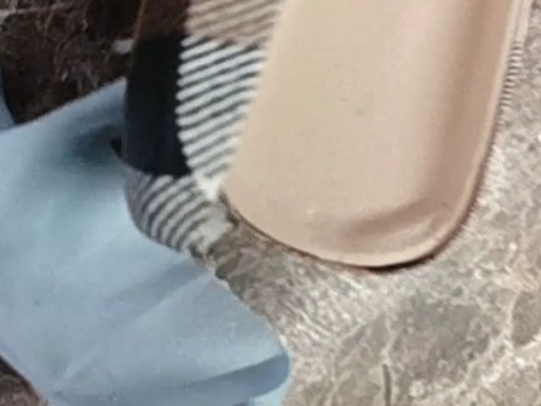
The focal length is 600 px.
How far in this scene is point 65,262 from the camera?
0.367ft

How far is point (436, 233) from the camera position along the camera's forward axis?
0.127 m

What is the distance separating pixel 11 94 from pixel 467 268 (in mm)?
126

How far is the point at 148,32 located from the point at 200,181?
2.0 cm

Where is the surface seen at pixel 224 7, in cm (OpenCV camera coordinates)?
(-0.5, -2.1, 6.2)

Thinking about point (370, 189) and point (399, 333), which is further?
point (399, 333)

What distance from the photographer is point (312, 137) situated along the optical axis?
135mm

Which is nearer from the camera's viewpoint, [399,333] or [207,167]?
[207,167]

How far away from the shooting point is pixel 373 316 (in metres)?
0.154

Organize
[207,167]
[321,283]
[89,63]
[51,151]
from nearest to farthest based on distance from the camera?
[207,167]
[51,151]
[89,63]
[321,283]

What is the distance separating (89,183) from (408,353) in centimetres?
9.8

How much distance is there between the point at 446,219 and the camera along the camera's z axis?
0.128 meters

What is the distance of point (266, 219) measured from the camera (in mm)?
127

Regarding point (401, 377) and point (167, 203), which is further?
point (401, 377)

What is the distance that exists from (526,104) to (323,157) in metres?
0.067

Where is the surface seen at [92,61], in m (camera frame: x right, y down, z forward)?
(-0.041, -0.032, 0.129)

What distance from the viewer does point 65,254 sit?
4.40 inches

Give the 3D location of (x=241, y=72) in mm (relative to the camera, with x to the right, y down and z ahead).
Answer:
(-3, -14, 63)

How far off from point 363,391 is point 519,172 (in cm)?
7.4

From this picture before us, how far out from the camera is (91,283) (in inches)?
4.54

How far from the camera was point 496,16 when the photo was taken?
126mm

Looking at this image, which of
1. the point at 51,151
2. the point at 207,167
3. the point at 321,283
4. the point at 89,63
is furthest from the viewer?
the point at 321,283

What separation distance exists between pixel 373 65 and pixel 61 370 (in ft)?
0.323
